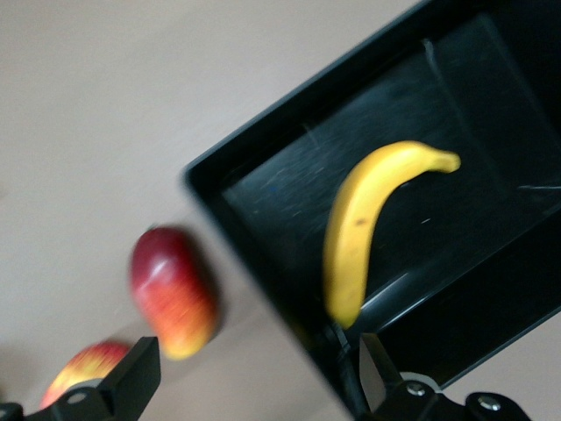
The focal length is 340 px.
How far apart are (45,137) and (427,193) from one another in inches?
14.75

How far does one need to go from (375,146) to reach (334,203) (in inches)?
2.68

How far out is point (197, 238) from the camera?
336mm

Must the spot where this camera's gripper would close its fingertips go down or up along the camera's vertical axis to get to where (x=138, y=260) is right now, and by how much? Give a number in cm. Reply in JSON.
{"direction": "up", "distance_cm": 2.3}

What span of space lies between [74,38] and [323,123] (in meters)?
0.246

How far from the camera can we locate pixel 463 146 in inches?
13.07

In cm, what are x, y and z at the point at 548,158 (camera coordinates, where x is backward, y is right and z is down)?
(-33.4, 26.3, -5.6)

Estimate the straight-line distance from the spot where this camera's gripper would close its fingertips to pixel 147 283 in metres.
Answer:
0.159

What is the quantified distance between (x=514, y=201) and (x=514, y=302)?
4.53 inches

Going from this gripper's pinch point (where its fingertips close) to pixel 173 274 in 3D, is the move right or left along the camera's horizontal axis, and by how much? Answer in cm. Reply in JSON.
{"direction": "left", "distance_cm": 8.1}

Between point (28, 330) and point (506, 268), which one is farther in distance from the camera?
point (28, 330)

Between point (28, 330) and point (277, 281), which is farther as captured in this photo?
point (28, 330)

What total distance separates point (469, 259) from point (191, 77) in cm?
32.9

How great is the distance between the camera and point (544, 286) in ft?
0.886

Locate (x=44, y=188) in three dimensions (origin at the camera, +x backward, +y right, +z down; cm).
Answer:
(-32.6, -23.2, -2.5)

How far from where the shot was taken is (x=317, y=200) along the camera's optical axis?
0.333m

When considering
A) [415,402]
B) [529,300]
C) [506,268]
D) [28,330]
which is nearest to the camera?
[415,402]

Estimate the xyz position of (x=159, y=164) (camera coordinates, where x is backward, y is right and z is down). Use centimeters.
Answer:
(-32.8, -11.9, -4.8)

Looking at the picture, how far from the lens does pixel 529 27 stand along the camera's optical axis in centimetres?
29.2

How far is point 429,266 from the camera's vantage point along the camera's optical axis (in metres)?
0.344

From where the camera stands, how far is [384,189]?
298 millimetres

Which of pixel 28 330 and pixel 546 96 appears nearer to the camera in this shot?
pixel 546 96

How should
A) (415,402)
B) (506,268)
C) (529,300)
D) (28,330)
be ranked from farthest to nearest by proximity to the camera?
(28,330)
(506,268)
(529,300)
(415,402)

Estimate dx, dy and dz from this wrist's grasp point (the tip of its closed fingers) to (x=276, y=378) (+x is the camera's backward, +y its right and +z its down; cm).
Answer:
(-18.7, 0.3, 10.8)

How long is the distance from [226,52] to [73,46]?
0.470ft

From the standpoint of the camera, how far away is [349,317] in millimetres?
315

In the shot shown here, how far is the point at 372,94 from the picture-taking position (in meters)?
0.325
